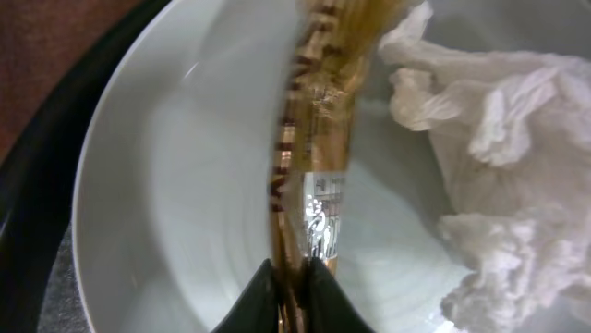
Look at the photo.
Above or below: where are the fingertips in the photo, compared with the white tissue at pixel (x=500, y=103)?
below
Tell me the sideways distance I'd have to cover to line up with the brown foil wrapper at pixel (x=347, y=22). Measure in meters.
0.018 meters right
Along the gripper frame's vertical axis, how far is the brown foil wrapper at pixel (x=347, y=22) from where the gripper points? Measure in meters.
0.072 meters up
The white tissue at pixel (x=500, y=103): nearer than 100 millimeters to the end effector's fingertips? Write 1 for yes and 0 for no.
1
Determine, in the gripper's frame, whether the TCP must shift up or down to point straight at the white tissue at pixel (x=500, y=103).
up
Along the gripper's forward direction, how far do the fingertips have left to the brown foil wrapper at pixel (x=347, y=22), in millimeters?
roughly 40 millimeters
